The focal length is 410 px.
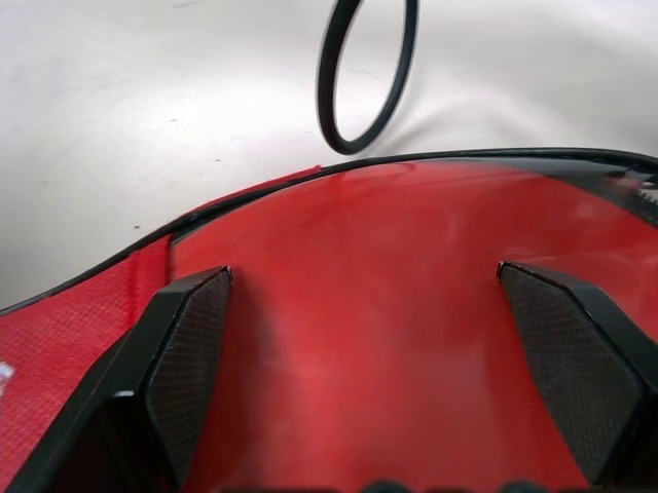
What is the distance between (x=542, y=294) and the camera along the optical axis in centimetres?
8.3

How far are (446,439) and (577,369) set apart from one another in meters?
0.029

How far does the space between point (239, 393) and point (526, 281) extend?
0.223 ft

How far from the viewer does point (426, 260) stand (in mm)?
107

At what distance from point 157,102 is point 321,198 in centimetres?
9.3

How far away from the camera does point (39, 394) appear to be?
3.35 inches

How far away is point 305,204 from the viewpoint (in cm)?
11.4

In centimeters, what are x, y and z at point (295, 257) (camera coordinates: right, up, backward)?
(-0.8, -0.3, -10.6)

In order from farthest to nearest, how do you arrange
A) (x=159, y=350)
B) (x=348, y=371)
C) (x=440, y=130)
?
(x=440, y=130) > (x=348, y=371) > (x=159, y=350)

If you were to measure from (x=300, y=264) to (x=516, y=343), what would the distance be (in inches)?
2.16

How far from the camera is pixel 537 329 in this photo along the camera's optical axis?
3.37 inches

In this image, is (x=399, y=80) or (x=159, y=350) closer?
(x=159, y=350)

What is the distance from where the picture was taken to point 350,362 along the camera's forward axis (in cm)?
9.2

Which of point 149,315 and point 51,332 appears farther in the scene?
point 51,332

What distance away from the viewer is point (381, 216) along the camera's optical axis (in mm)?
113

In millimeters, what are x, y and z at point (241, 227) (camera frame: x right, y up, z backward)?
(-22, 5, -110)

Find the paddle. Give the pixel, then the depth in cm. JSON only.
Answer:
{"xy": [370, 308], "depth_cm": 10.0}

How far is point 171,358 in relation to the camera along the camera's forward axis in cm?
6.6
